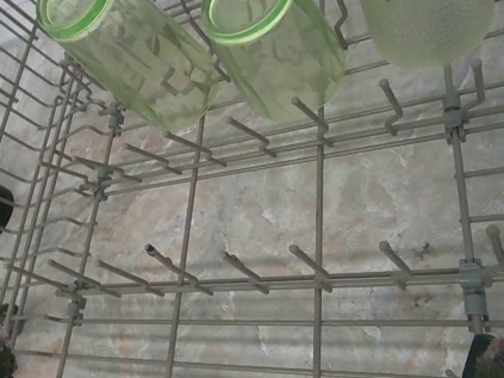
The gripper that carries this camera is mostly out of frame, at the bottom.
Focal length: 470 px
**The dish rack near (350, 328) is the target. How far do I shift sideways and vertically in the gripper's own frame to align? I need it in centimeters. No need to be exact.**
8 right, 14 down

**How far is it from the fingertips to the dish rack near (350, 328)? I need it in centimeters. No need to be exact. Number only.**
23

